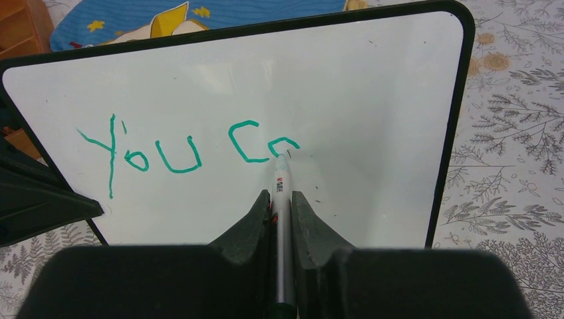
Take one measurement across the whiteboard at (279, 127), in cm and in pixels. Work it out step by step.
True size ~ 29.8 cm
Opposite edges: (27, 124), (446, 129)
Apparent size = sqrt((446 - 27)**2 + (129 - 124)**2) = 419 px
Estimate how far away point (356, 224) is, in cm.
23.8
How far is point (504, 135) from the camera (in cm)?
31.5
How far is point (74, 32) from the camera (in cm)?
44.8
